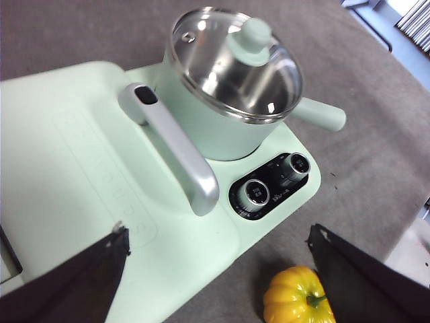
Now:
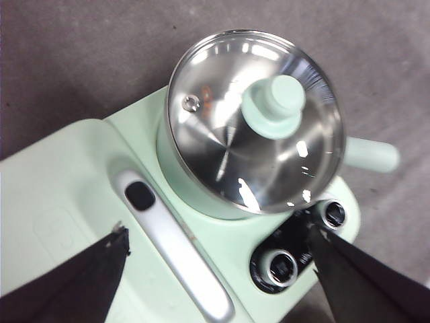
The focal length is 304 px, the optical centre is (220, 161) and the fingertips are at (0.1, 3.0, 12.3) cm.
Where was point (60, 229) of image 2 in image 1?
[75, 124]
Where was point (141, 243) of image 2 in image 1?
[140, 147]
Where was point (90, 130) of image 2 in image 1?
[104, 67]
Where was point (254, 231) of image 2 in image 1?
[233, 171]
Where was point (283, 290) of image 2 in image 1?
[258, 218]
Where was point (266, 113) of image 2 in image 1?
[245, 45]
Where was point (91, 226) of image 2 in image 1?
[100, 126]
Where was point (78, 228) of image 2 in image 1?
[90, 126]
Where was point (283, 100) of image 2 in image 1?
[257, 29]
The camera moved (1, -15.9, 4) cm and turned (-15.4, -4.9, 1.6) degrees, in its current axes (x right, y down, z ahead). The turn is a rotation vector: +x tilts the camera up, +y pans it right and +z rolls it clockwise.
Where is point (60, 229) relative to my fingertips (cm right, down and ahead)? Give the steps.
In image 1: (75, 124)
Lens distortion: small
With the camera's turn undone = (75, 124) rotated by (15.4, 4.9, -1.6) degrees = (95, 43)
Parallax in y = 43 - 229 = -186 px
Pixels from centre = 43 - 161 = -118 px
Depth = (focal length * move down - pixels from centre * move ahead) / parallax = (304 * (-15.9) - (-118) * 4) / (-186) = (-4833.6 - (-472)) / (-186) = -4361.6 / (-186) = 23.4 cm
Right of the camera: about -12.1 cm
Down from the camera: about 5.2 cm
From the fingertips = (right, down, depth) - fingertips = (-12.1, 5.2, 23.4) - (0.1, 3.0, 12.3) = (-12.2, 2.2, 11.1) cm
Between the fingers? no
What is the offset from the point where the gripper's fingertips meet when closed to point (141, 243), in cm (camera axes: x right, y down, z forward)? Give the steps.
In image 1: (140, 147)
Lens distortion: small
With the camera's turn undone = (140, 147) rotated by (15.4, 4.9, -1.6) degrees = (163, 65)
Parallax in y = 65 - 243 = -178 px
Pixels from centre = 65 - 161 = -96 px
Depth = (focal length * move down - pixels from centre * move ahead) / parallax = (304 * (-15.9) - (-96) * 4) / (-178) = (-4833.6 - (-384)) / (-178) = -4449.6 / (-178) = 25.0 cm
Right of the camera = (x - centre x) * depth / focal length = (141 - 220) * 25.0 / 304 = -6.5 cm
Down from the camera = (y - centre y) * depth / focal length = (243 - 161) * 25.0 / 304 = 6.7 cm
From the fingertips = (right, down, depth) - fingertips = (-6.5, 6.7, 25.0) - (0.1, 3.0, 12.3) = (-6.6, 3.7, 12.7) cm
Between the fingers? no
